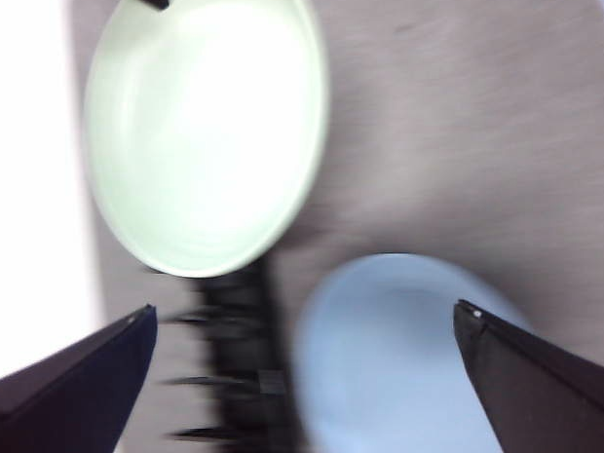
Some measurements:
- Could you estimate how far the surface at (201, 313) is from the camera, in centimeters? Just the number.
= 48.3
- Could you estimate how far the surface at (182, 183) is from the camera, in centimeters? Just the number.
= 32.4
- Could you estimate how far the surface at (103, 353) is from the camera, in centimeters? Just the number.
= 10.2
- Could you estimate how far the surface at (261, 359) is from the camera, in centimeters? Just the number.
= 43.4
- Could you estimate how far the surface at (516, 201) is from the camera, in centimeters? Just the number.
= 29.4
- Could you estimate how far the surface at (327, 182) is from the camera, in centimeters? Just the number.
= 40.7
